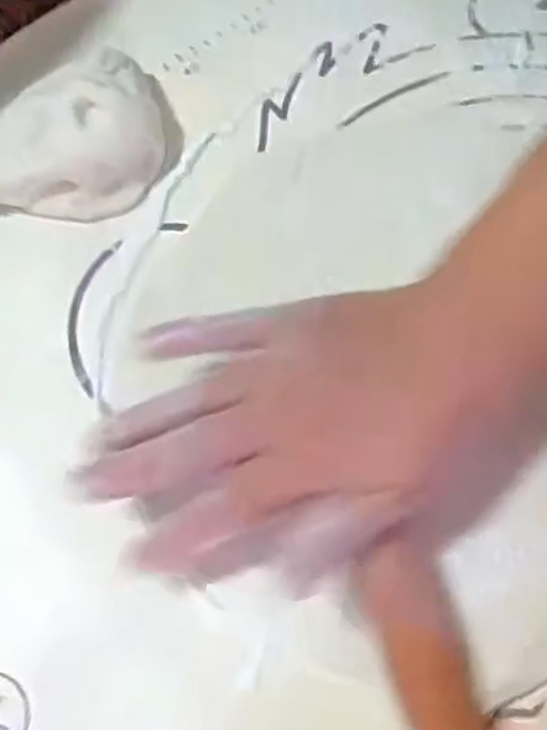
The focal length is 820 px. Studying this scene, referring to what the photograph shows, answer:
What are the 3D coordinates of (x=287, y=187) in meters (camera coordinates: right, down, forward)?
(0.007, -0.086, 0.391)

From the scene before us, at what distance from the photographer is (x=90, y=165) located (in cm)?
38.9

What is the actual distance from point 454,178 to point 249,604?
214mm

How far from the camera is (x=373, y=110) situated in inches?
15.66

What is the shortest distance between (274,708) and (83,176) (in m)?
0.25

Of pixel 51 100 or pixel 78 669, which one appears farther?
pixel 51 100

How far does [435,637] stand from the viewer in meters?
0.31

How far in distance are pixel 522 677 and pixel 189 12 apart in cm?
35.5

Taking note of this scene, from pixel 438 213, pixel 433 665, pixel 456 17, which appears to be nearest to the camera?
pixel 433 665

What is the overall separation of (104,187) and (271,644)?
0.22m

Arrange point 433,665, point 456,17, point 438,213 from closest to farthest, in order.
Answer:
point 433,665
point 438,213
point 456,17

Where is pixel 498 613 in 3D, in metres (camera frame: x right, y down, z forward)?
(0.087, 0.096, 0.317)

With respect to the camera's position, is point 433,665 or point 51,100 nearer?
point 433,665

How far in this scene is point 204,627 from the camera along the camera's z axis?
1.105ft

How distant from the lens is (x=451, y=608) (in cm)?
31.8

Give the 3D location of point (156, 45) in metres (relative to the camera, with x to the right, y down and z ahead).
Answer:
(-0.060, -0.166, 0.420)

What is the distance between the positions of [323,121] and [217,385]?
159 millimetres

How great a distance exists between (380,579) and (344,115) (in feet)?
0.73

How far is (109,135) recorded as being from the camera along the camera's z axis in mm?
387

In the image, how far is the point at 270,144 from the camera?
40.1 centimetres

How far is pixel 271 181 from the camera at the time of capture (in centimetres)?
39.3

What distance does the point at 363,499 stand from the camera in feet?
0.97

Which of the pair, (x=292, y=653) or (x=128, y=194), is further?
(x=128, y=194)
